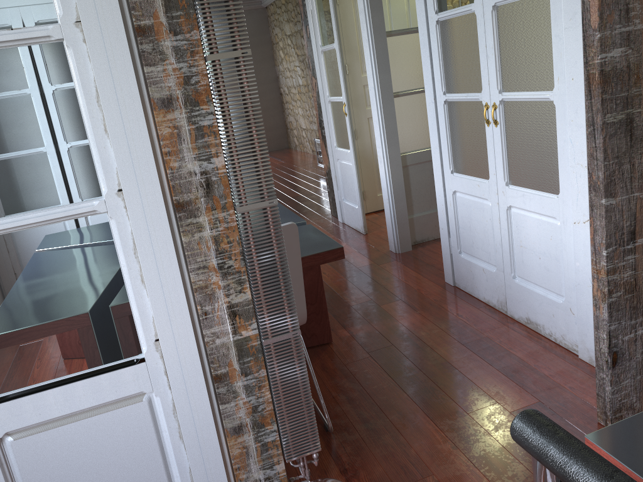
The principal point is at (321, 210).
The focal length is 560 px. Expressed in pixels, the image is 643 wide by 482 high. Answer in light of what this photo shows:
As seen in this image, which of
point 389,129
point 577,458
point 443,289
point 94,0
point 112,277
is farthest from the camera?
point 389,129

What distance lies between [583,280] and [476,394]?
66 centimetres

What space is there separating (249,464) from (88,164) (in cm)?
99

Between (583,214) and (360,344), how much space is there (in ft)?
4.22

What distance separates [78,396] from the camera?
149 cm

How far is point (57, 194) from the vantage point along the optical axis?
1397mm

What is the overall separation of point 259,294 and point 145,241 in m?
0.34

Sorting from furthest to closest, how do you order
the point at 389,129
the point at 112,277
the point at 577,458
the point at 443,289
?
the point at 389,129
the point at 443,289
the point at 112,277
the point at 577,458

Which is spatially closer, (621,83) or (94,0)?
(94,0)

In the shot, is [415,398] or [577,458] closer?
[577,458]

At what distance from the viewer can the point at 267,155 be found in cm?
149

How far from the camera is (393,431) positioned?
7.22 feet

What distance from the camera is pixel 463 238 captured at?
326cm

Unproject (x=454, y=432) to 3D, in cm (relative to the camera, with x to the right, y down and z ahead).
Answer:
(51, 86, 214)

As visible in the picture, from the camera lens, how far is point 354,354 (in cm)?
283

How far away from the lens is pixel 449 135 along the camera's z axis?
3.16 m

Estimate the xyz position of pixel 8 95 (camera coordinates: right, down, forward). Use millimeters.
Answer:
(-745, -273, 1323)

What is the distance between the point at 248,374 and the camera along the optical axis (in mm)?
1612

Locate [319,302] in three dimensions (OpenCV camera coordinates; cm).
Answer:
(-1, 49, 293)

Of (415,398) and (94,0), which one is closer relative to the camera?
(94,0)

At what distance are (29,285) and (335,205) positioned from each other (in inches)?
163

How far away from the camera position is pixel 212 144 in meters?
1.46

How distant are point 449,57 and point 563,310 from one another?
1.42 meters
